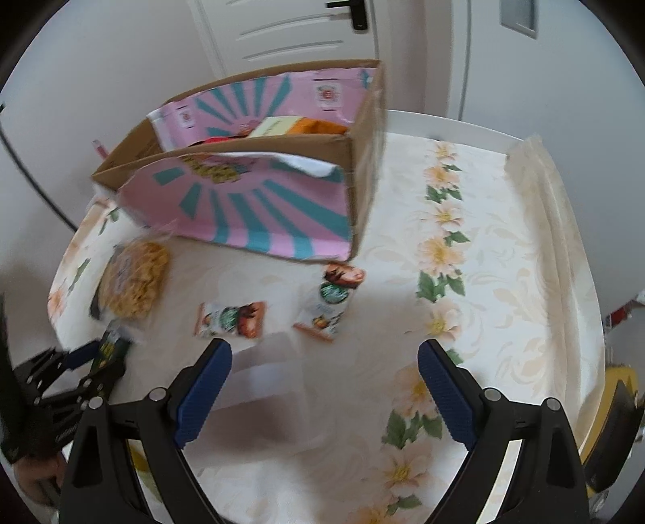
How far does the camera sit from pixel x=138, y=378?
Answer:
~6 inches
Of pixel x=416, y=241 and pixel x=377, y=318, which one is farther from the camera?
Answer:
pixel x=416, y=241
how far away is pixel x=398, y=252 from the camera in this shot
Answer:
~7 inches
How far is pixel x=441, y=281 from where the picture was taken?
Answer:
~6 inches
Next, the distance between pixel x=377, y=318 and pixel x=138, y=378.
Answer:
~8 inches
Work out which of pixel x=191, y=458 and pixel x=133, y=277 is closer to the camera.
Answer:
pixel x=191, y=458
